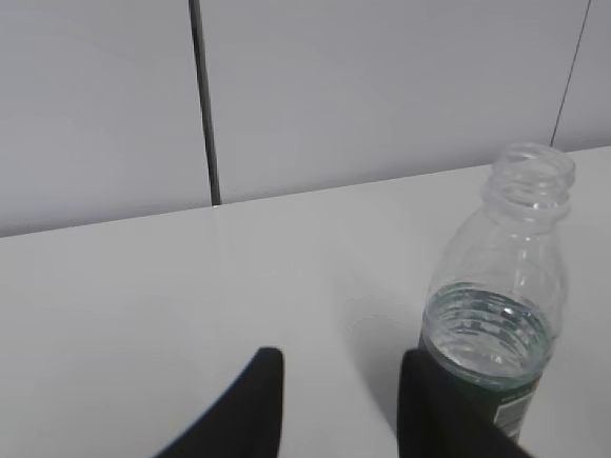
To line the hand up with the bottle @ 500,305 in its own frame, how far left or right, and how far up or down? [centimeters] 6.5 right, 3.2 down
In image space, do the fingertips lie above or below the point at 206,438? Above
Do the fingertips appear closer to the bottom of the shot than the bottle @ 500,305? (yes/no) Yes
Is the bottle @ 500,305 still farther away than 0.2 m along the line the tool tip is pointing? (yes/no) No
